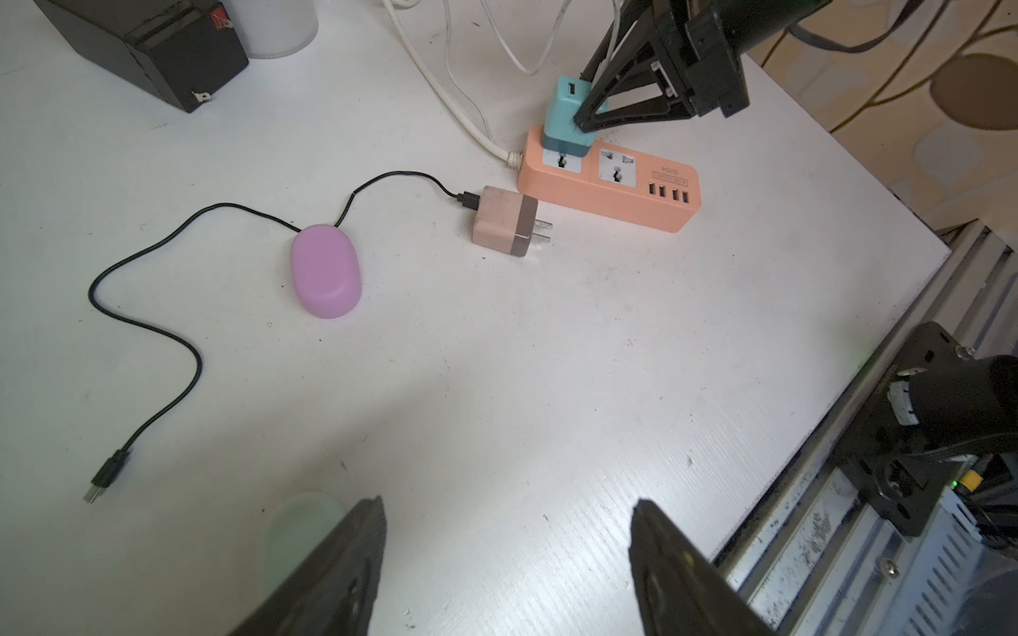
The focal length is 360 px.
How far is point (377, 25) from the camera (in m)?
0.357
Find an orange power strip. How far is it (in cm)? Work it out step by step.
Location: (623, 184)
Opposite edges: (523, 159), (700, 203)
Size in pixels = sqrt((700 - 523)^2 + (203 - 159)^2) = 182 px
Actual size: about 15.5 cm
Depth = focal length * actual size / size in pixels = 360 * 15.5 / 182 = 30.7 cm
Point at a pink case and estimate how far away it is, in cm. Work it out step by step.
Location: (323, 257)
Opposite edges: (318, 225), (332, 317)
Size in pixels = sqrt((332 - 318)^2 + (317 - 225)^2) = 93 px
Actual size: about 5.9 cm
Depth = focal length * actual size / size in pixels = 360 * 5.9 / 93 = 22.8 cm
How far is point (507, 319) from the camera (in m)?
0.268
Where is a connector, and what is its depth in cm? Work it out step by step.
Location: (507, 221)
Opposite edges: (503, 251), (521, 194)
Size in pixels = sqrt((521 - 503)^2 + (251 - 194)^2) = 60 px
Actual size: about 4.4 cm
Depth = focal length * actual size / size in pixels = 360 * 4.4 / 60 = 26.4 cm
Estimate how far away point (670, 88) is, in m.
0.247
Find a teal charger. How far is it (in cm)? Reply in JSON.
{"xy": [563, 138], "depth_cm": 28.8}
